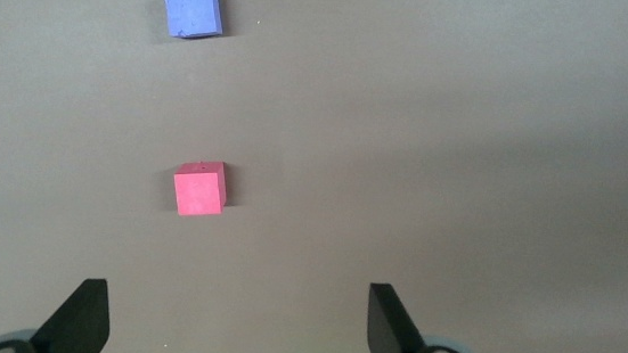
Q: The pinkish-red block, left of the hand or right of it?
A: Left
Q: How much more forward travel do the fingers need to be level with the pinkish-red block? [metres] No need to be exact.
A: About 0.44 meters
